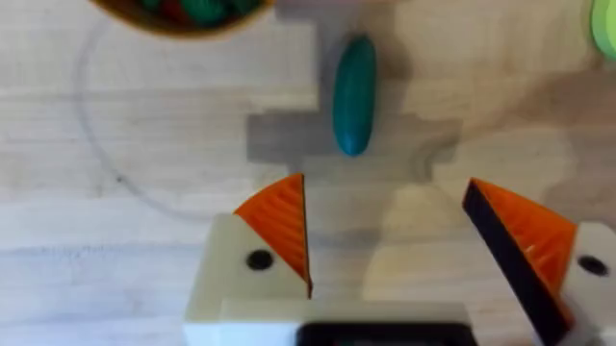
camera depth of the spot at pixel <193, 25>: 0.210 m
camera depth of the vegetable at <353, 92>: 0.259 m
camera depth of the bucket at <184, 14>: 0.217 m
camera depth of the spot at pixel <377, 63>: 0.283 m
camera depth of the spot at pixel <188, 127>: 0.294 m
